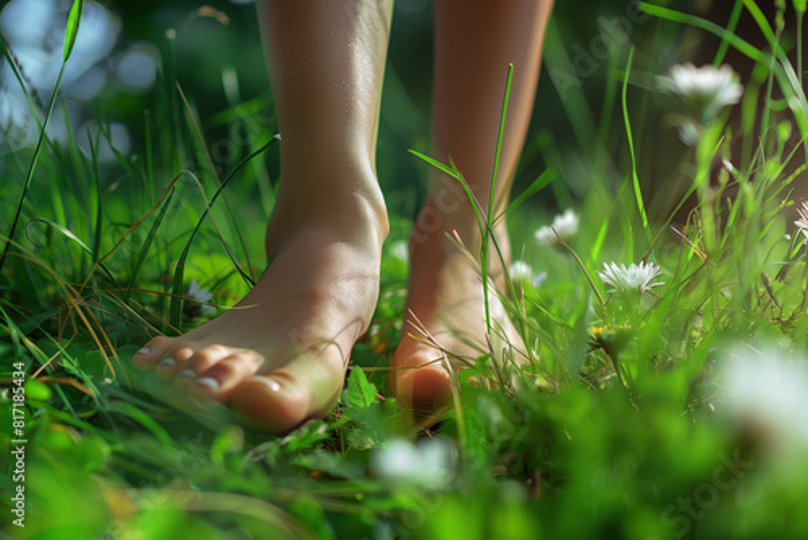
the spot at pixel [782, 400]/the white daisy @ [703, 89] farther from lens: the white daisy @ [703, 89]
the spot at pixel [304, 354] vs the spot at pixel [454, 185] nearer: the spot at pixel [304, 354]
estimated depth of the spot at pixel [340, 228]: 634 mm
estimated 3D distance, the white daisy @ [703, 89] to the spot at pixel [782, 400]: 228 mm
